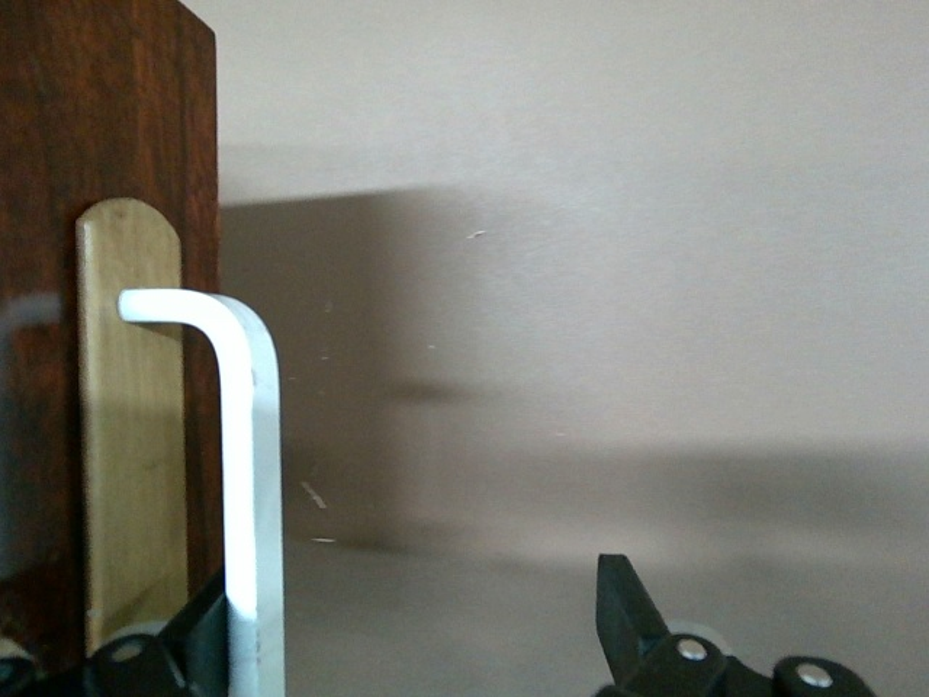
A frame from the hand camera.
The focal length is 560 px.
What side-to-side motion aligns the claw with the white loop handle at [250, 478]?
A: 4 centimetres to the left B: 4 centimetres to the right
A
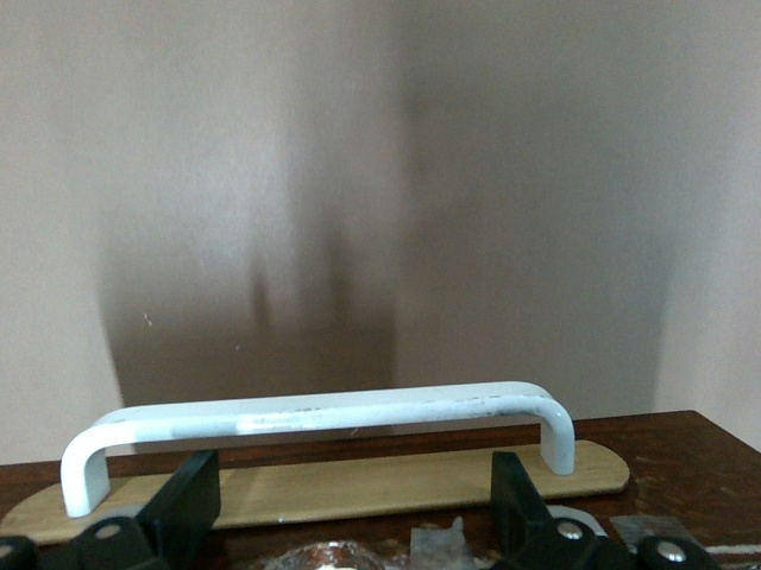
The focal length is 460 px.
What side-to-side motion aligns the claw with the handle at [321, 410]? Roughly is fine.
1 centimetre to the left.
